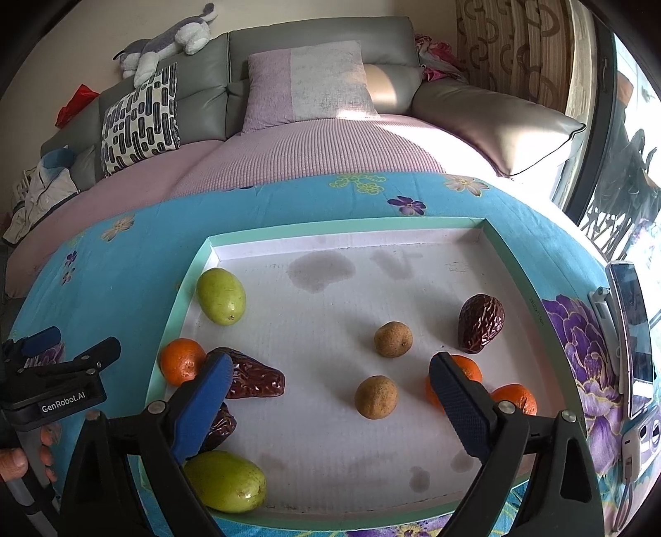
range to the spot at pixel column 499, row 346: 163mm
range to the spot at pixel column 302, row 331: 189mm
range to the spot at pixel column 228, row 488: 89mm
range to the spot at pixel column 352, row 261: 234mm
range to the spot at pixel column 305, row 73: 569mm
